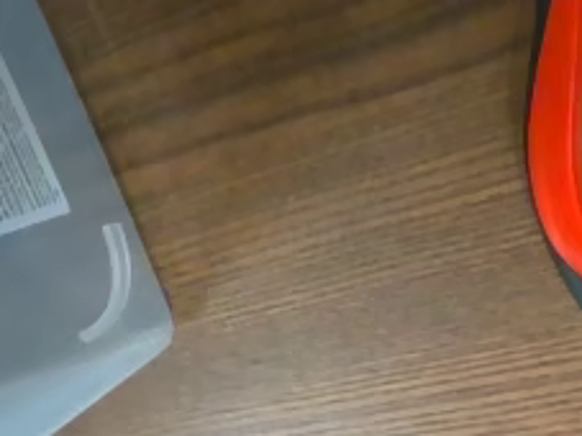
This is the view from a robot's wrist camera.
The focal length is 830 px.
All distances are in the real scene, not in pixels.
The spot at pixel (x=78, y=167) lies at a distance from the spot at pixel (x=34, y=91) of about 2.0 centimetres.
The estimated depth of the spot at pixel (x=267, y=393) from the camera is 22.5 centimetres.
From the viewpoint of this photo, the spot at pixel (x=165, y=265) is 23.1 centimetres away.
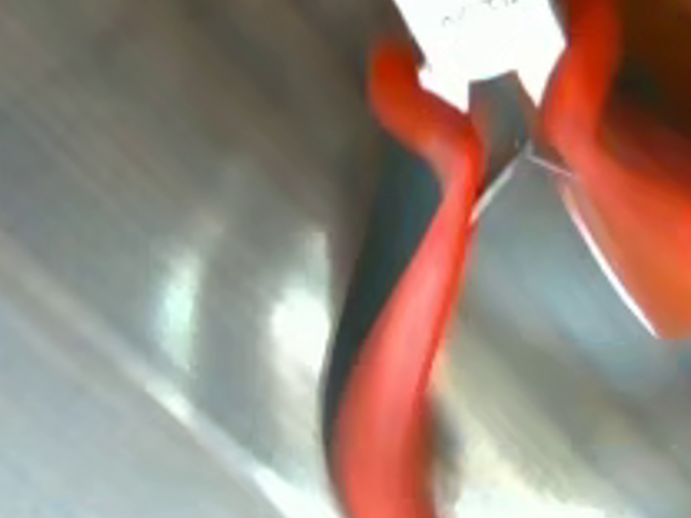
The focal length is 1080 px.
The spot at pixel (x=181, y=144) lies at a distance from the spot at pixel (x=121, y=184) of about 1.0 centimetres.
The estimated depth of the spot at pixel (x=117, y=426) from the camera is 15.8 centimetres.
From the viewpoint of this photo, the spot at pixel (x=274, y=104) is 13.2 centimetres away.
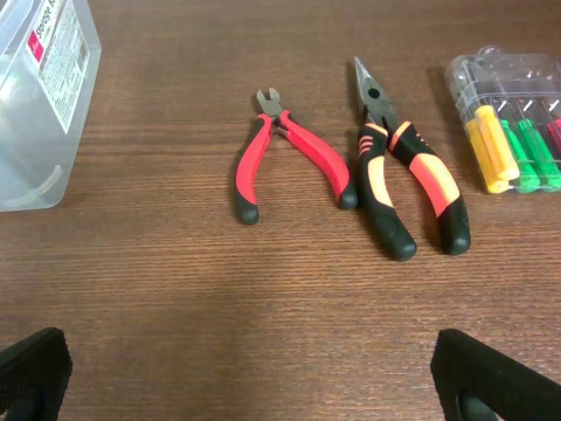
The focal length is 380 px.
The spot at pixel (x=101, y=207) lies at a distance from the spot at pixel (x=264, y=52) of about 18.2 centimetres.
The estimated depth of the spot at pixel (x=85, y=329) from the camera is 18.7 centimetres.
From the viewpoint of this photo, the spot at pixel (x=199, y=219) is 22.4 centimetres away.
